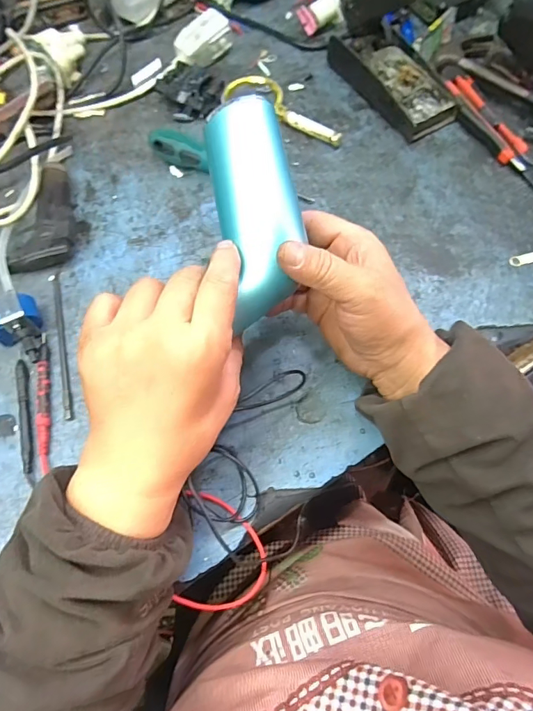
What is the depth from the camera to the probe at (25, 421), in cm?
37.7
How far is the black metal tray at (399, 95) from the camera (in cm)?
51.1
